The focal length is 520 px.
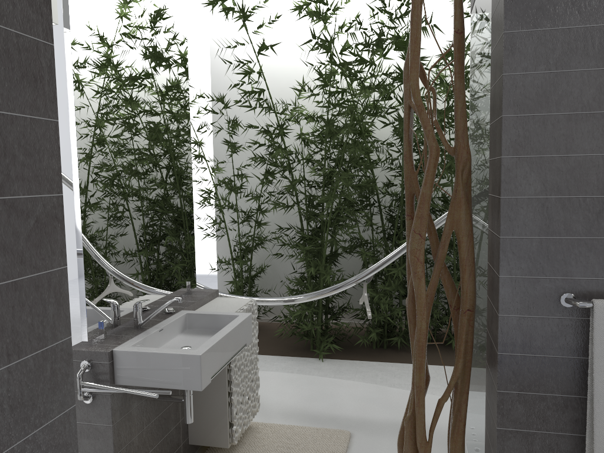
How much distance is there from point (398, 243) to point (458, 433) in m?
3.10

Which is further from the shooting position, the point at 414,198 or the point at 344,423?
the point at 344,423

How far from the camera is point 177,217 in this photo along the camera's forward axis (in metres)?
3.00

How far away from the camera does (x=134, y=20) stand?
8.35ft

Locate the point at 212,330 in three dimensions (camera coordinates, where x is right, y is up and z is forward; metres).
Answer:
(-0.46, -0.54, 2.69)

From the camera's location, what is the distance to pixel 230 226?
634 cm

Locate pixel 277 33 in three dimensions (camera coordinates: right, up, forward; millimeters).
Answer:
(-280, 2205, 5988)

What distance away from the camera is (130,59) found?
251 centimetres

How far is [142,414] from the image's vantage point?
2.39 metres

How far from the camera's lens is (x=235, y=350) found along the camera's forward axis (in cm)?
245

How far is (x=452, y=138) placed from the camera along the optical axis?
16.5ft

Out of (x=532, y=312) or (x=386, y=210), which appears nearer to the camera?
(x=532, y=312)

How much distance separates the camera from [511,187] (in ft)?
5.67

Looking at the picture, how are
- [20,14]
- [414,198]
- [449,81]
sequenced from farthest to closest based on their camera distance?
[449,81]
[414,198]
[20,14]

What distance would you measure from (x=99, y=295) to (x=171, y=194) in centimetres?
83

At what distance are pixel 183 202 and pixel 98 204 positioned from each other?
33.0 inches

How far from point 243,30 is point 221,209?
6.88 ft

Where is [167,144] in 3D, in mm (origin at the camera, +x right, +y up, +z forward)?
(-742, 453, 2882)

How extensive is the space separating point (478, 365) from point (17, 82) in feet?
7.19

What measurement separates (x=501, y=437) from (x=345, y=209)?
133 inches

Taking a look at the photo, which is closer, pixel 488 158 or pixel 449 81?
pixel 488 158

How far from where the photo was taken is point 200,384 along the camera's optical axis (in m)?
2.08

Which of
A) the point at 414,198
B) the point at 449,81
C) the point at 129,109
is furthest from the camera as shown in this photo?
the point at 449,81
